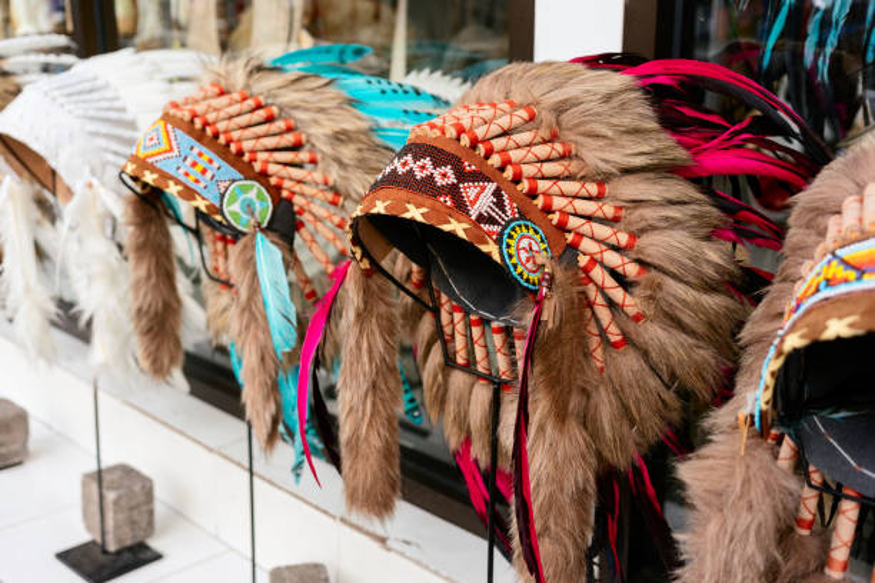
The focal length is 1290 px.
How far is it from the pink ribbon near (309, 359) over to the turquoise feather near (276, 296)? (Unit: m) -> 0.12
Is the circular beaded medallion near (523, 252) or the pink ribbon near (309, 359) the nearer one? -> circular beaded medallion
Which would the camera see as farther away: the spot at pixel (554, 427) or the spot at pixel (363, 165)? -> spot at pixel (363, 165)
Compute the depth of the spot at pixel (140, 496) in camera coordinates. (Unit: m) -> 1.94
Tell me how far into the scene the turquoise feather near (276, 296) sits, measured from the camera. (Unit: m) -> 1.33
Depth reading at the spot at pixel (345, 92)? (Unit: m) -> 1.38
